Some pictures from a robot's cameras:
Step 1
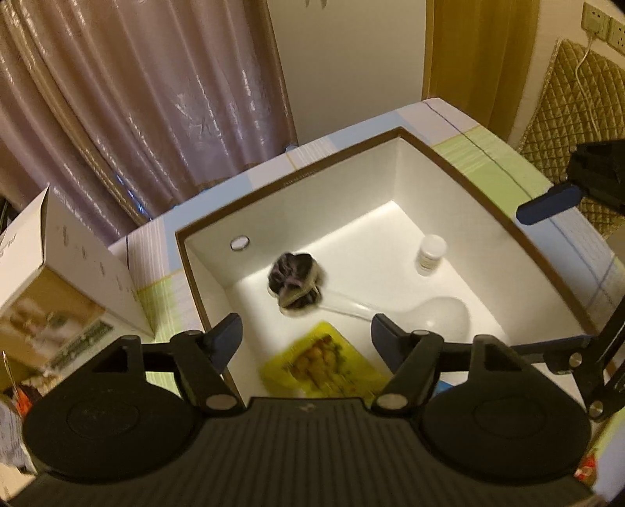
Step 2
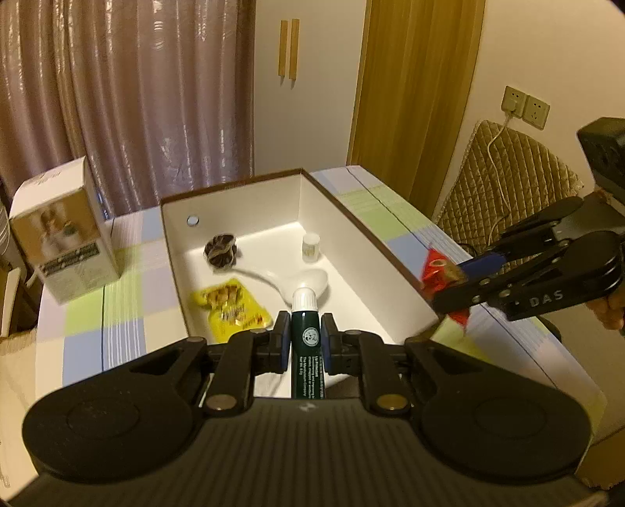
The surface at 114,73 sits 87.8 centimetres from the camera.
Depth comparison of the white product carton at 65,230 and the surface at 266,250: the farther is the surface at 266,250.
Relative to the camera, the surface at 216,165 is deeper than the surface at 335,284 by 101.3 centimetres.
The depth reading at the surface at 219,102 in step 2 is 123.6 centimetres.
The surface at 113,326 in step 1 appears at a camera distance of 24.2 centimetres.
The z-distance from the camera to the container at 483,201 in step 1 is 21.4 centimetres.
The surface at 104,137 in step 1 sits 91.5 centimetres from the camera.
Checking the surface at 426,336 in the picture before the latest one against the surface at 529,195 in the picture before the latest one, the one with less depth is the surface at 426,336 in the picture before the latest one.
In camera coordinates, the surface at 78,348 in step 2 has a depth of 30.5 centimetres.
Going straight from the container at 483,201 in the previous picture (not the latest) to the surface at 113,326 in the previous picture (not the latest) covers 37.1 centimetres.
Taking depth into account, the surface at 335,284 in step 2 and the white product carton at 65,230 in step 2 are 42.0 centimetres apart.
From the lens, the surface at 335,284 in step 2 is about 44.7 centimetres away.
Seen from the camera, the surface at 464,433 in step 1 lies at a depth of 4.4 centimetres.
